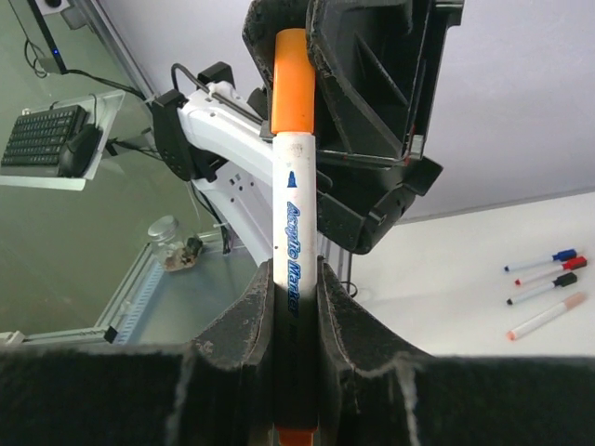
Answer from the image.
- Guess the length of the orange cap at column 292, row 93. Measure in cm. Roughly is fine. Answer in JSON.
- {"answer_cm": 3}
